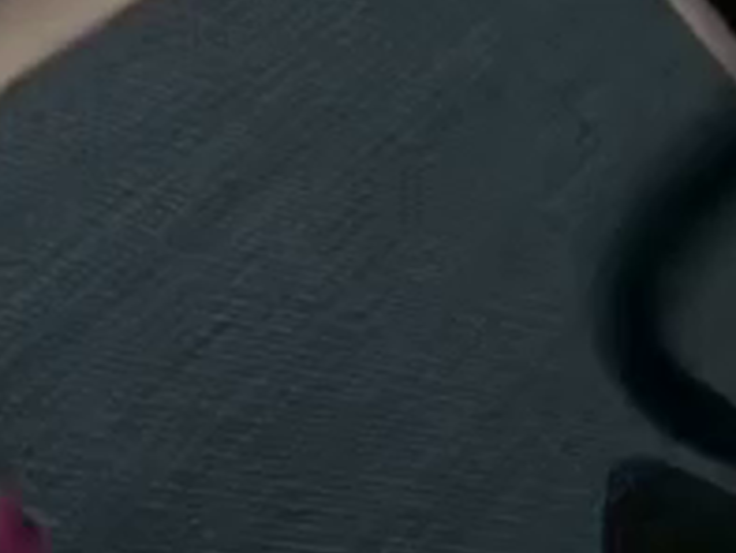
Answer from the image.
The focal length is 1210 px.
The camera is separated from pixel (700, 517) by 95 mm.
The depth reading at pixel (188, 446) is 459 mm.
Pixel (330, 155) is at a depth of 531 mm.
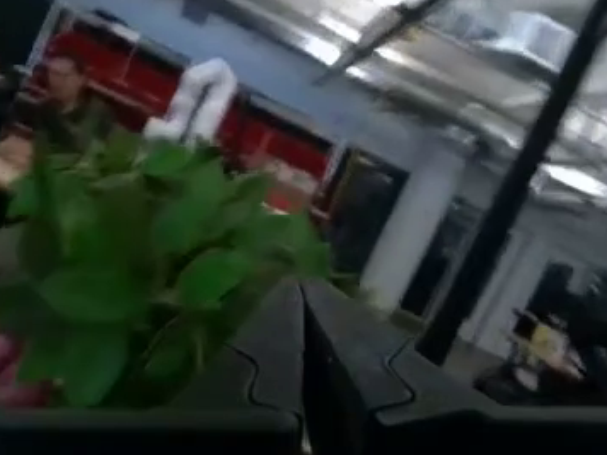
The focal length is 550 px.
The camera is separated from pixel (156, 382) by 249 mm.
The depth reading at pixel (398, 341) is 78 mm.
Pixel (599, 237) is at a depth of 5730 mm.
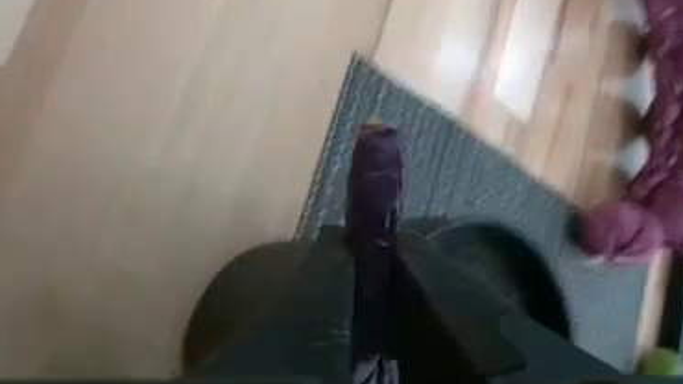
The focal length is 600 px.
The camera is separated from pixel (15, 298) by 179 mm.
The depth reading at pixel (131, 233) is 202 mm.
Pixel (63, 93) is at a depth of 183 mm.
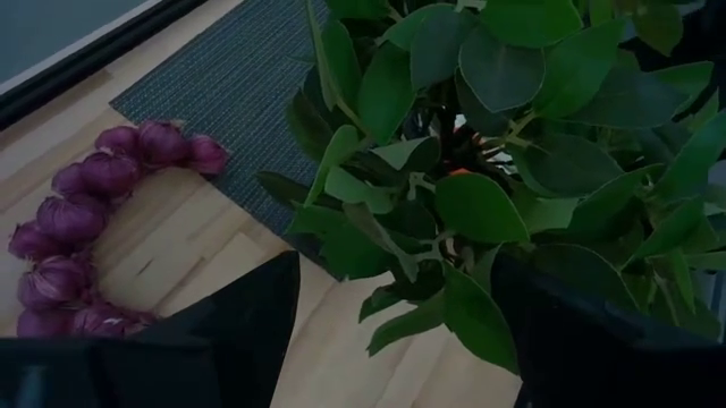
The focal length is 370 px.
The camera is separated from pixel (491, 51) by 106 mm.
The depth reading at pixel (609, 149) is 129 mm.
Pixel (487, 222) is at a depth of 113 mm.
